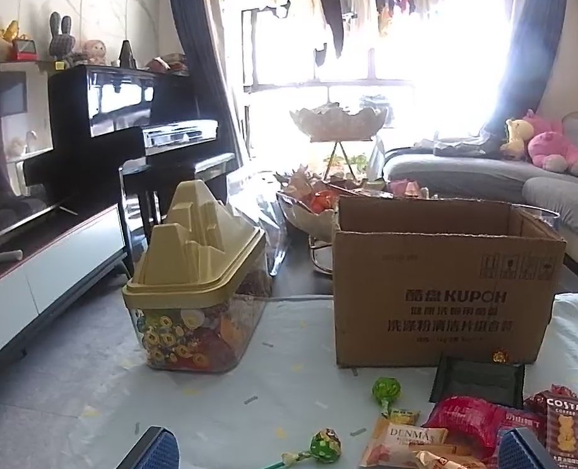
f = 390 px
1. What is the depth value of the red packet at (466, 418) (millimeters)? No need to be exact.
roughly 253 mm
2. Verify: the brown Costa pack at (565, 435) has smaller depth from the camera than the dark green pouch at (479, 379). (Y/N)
Y
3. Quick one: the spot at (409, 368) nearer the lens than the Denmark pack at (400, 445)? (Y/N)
N
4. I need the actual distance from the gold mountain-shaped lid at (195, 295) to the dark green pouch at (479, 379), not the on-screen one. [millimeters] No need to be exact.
roughly 284 mm
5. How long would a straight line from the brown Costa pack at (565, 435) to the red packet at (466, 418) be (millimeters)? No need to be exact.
roughly 93 mm
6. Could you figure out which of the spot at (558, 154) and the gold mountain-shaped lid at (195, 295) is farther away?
the spot at (558, 154)
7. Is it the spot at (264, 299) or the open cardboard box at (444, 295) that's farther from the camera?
the spot at (264, 299)
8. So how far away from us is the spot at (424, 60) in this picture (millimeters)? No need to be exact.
roughly 3822 mm
